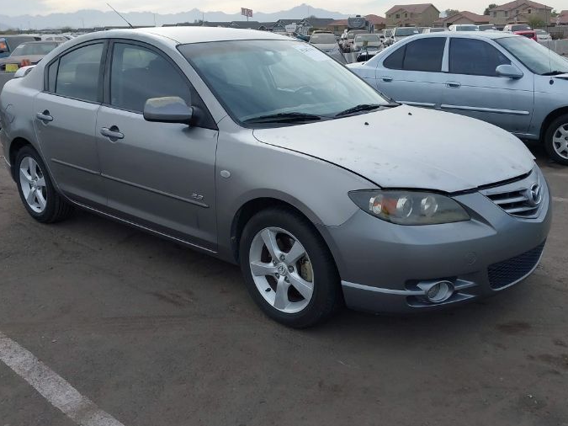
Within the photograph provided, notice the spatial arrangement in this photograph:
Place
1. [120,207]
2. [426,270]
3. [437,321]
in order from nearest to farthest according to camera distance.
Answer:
[426,270], [437,321], [120,207]

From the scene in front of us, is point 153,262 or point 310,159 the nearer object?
point 310,159

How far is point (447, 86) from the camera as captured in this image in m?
7.98

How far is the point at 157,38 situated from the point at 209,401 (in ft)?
8.28

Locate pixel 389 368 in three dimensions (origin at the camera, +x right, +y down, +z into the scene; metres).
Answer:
(0.55, 0.81, 3.18)

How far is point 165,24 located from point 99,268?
228 centimetres

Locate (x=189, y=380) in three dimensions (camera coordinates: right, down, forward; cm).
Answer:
(-48, 86, 314)

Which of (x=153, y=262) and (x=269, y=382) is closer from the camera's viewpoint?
(x=269, y=382)

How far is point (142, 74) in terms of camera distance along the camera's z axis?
4.31 m

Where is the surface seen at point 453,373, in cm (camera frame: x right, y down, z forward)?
(87, 82, 311)

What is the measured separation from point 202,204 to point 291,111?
2.68 ft

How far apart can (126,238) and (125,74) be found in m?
1.45

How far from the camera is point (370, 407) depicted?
113 inches

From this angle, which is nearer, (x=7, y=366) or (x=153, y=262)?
(x=7, y=366)

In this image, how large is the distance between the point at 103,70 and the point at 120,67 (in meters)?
0.20

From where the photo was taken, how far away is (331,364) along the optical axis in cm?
322

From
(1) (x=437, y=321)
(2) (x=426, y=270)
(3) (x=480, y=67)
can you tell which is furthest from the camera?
(3) (x=480, y=67)

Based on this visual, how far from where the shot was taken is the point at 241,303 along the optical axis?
13.0 ft

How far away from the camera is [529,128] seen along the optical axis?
751 cm

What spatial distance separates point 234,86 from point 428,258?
5.73ft

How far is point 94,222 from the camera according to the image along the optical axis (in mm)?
5628

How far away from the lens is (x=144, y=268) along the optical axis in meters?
4.57

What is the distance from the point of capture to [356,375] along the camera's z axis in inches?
123
